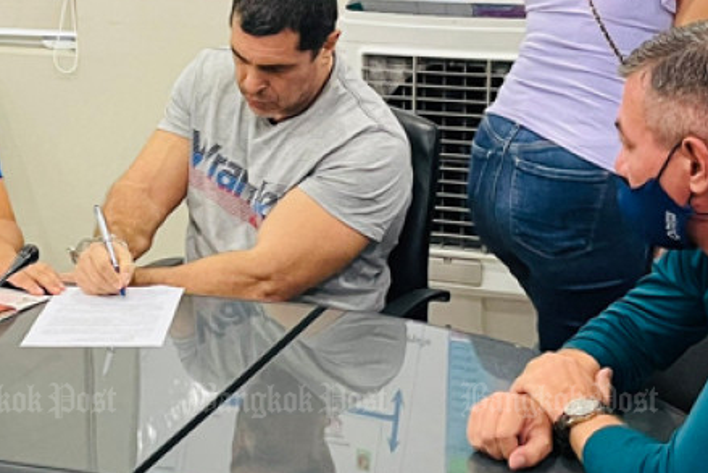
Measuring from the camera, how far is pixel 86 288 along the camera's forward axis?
212cm

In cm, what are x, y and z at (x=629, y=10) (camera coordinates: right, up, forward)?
(47, 38, 227)

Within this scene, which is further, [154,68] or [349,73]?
[154,68]

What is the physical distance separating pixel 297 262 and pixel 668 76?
2.85 ft

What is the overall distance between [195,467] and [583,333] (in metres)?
0.56

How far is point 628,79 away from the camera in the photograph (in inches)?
60.7

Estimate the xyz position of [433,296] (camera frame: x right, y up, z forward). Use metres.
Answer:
(0.13, -0.10, 2.27)

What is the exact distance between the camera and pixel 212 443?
1.58 m

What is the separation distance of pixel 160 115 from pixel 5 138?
480mm

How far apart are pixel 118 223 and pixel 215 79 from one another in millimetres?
324

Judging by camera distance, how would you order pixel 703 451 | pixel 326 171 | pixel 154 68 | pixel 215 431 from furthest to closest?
1. pixel 154 68
2. pixel 326 171
3. pixel 215 431
4. pixel 703 451

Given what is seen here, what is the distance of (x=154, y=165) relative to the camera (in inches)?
98.5

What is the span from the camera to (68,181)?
3619mm

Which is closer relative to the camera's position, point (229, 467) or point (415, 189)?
point (229, 467)

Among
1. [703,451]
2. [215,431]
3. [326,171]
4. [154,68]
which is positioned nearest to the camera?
[703,451]

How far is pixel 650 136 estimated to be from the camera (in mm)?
1491

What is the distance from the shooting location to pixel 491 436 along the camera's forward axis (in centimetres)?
155

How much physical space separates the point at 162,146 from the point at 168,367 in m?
0.78

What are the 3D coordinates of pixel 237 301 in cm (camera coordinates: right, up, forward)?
(-18, -10, 209)

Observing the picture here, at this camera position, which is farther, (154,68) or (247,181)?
(154,68)

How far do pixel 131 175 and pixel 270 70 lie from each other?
422 mm

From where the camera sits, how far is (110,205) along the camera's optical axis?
249cm

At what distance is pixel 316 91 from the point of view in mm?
2319
